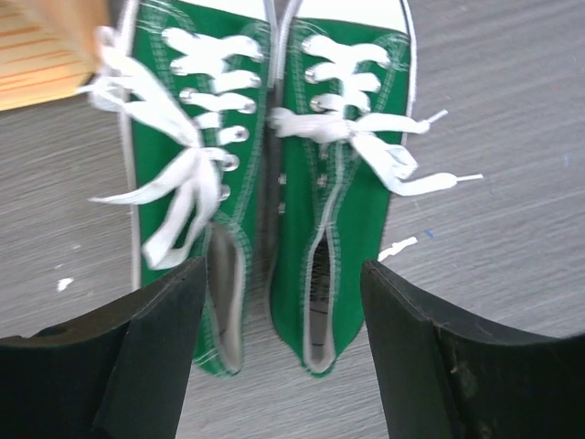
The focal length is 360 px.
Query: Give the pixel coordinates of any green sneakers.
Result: [356, 210]
